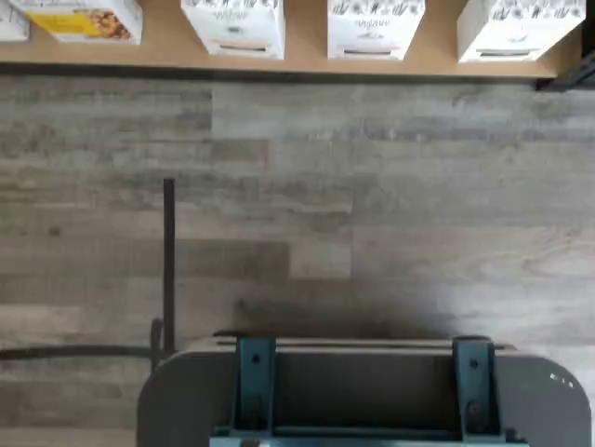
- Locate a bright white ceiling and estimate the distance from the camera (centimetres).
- This photo doesn't show any bright white ceiling.
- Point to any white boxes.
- (x=234, y=28)
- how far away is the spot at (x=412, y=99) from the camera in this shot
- Approximately 95.7 centimetres.
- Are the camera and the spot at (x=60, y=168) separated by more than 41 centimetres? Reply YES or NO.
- YES.
